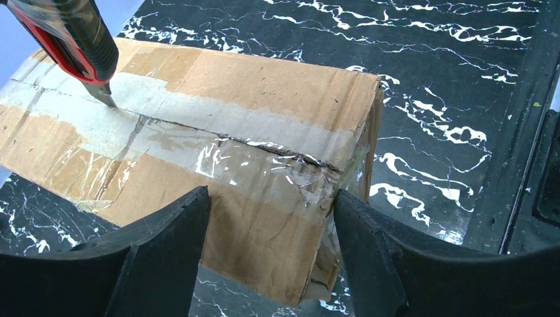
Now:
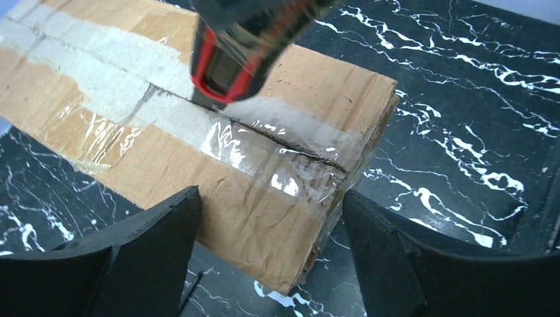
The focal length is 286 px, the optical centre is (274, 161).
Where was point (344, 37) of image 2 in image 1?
[303, 26]
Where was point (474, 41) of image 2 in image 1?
[427, 6]
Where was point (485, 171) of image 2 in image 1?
[447, 127]
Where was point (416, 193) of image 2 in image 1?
[382, 159]
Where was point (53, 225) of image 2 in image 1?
[63, 238]
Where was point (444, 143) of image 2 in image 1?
[405, 107]
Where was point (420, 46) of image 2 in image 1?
[375, 21]
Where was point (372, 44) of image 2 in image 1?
[329, 28]
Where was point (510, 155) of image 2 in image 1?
[470, 108]
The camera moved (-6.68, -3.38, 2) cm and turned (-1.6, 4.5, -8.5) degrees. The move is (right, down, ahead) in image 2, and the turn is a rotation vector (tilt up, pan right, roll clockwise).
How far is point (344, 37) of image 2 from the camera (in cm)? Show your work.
Match in image 1: (303, 26)
Lens distortion: small
Corrected for the turn = (303, 26) rotated by (1.6, -4.5, 8.5) degrees = (301, 21)
Disparity in x = 301 − 344 = -43 px
Pixels from centre = 301 − 274 = 27 px
Depth = (focal length × move right − pixels from centre × move ahead) / disparity = (286 × (-6.68) − 27 × 2) / (-43) = (-1910.48 − 54) / (-43) = -1964.48 / (-43) = 45.7 cm
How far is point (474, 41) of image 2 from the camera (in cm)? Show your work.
Match in image 1: (427, 6)
Lens distortion: small
Corrected for the turn = (427, 6) rotated by (1.6, -4.5, 8.5) degrees = (422, 24)
Disparity in x = 422 − 474 = -52 px
Pixels from centre = 422 − 274 = 148 px
Depth = (focal length × move right − pixels from centre × move ahead) / disparity = (286 × (-6.68) − 148 × 2) / (-52) = (-1910.48 − 296) / (-52) = -2206.48 / (-52) = 42.4 cm
